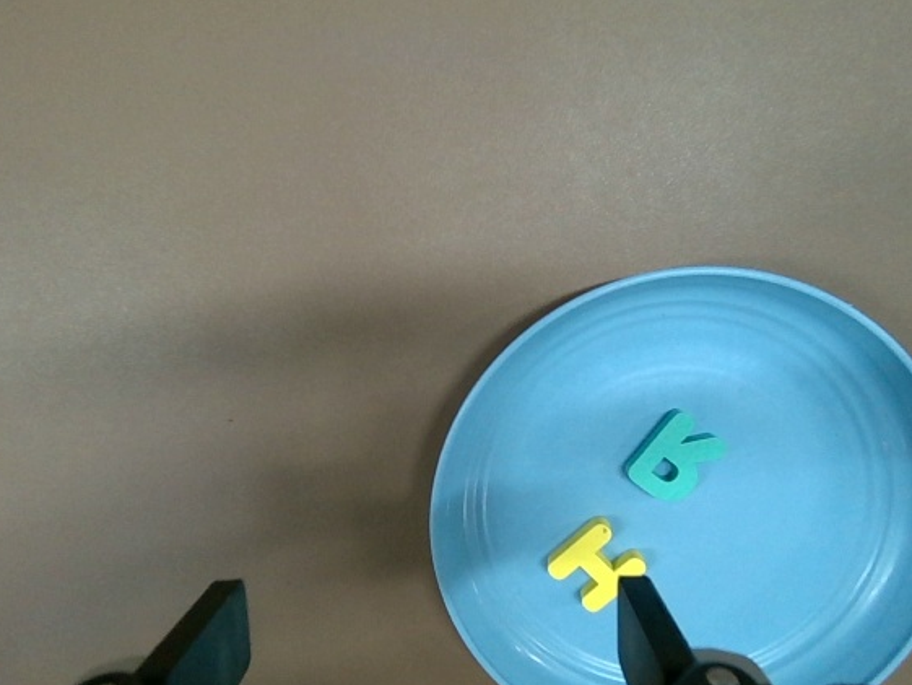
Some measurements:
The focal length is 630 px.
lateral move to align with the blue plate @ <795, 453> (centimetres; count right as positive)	13.9
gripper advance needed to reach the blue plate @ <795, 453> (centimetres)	8.5
